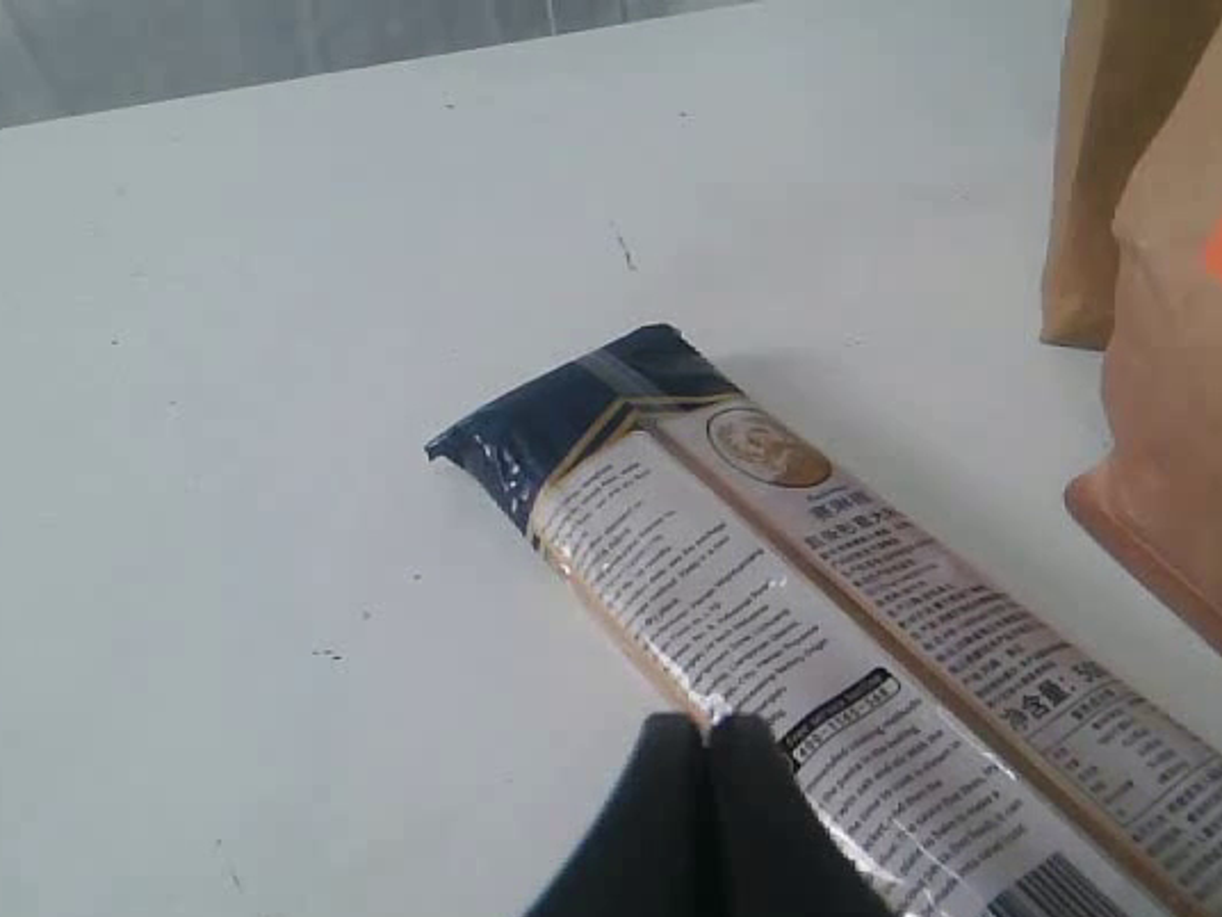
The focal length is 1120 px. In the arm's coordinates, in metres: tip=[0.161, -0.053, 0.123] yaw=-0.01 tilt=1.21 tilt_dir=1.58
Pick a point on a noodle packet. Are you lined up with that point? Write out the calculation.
Noodle packet: pixel (878, 660)
Going straight down, the gripper lands: below the image
Error right in the image ≈ 0.037 m
Error up in the image ≈ 0.107 m
Image right, in the arm's axes = (cos(yaw), sin(yaw)) = (cos(-0.01), sin(-0.01)) = (1.000, -0.010)
Image up, in the arm's axes = (-sin(yaw), cos(yaw)) = (0.010, 1.000)
Move = error right × image right + error up × image up = 0.037 × (1.000, -0.010) + 0.107 × (0.010, 1.000) = (0.038, 0.107) m
Goal = tip + move = (0.161, -0.053) + (0.038, 0.107) = (0.199, 0.054) m
Distance to move = √(0.038² + 0.107²) = 0.114 m
Lined up (within 0.02 m)? 0.114 ≥ 0.02, so no
